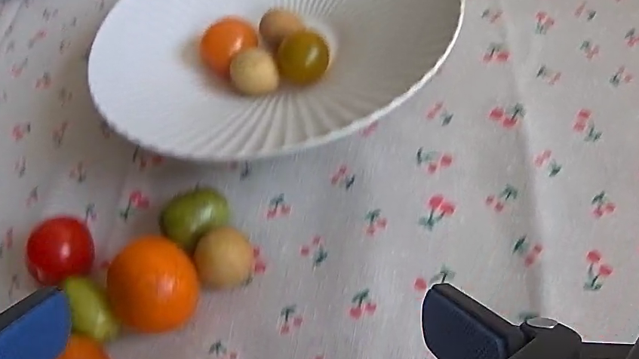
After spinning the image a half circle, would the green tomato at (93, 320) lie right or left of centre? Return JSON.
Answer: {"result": "right"}
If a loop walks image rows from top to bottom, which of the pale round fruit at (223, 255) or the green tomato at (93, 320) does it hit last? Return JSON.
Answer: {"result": "the green tomato"}
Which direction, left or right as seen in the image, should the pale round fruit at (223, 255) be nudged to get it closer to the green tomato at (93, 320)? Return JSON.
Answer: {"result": "left"}
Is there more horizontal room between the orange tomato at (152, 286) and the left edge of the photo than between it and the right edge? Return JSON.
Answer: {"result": "no"}
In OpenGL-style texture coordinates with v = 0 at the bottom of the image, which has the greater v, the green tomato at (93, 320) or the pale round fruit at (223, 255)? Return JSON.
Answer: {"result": "the pale round fruit"}
